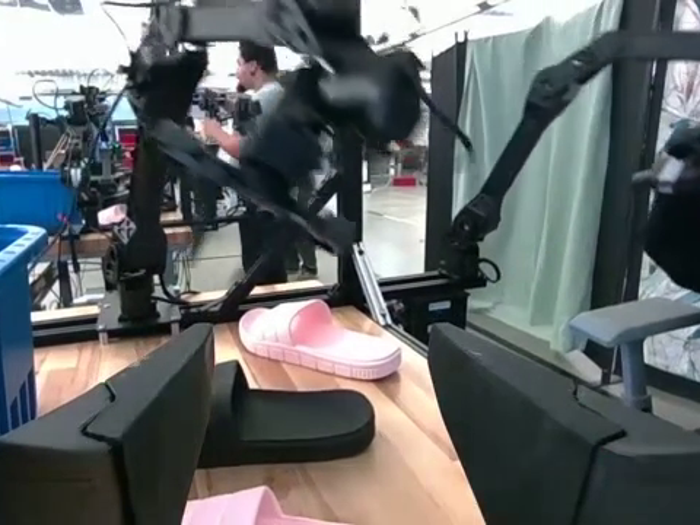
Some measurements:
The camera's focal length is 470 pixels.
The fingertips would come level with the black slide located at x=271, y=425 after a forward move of 265 millimetres.
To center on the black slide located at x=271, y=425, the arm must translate left.
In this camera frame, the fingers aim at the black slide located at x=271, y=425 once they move down.
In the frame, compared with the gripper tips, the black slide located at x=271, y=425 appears lower.
